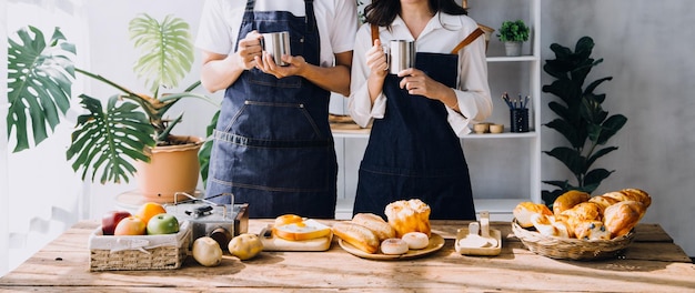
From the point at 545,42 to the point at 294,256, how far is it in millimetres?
3072

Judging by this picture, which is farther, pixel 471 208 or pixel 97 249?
pixel 471 208

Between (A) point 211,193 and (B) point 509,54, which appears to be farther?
(B) point 509,54

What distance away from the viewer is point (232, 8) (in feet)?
8.73

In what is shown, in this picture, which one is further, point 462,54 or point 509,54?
point 509,54

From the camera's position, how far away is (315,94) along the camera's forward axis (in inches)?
105

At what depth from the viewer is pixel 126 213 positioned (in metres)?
1.98

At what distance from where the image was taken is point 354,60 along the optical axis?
268 centimetres

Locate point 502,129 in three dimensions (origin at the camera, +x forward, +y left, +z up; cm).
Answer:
(430, -87, 10)

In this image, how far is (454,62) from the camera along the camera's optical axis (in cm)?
262

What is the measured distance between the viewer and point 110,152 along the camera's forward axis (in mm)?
3473

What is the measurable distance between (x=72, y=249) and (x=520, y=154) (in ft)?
10.5

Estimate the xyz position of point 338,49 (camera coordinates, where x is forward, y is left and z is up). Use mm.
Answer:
(2717, 34, 345)

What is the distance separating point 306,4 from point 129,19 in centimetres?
237

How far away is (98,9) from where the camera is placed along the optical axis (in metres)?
4.65

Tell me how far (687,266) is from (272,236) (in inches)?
41.7

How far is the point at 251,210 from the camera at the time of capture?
8.73ft

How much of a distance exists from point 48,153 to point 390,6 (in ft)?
6.45

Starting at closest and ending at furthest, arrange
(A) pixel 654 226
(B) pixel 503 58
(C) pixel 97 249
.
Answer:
(C) pixel 97 249, (A) pixel 654 226, (B) pixel 503 58

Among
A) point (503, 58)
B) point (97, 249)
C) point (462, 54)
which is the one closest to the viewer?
point (97, 249)

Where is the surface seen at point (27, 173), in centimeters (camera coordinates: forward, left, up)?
(341, 143, -12)

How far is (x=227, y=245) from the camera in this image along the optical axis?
2.01 meters

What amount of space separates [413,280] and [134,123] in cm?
217
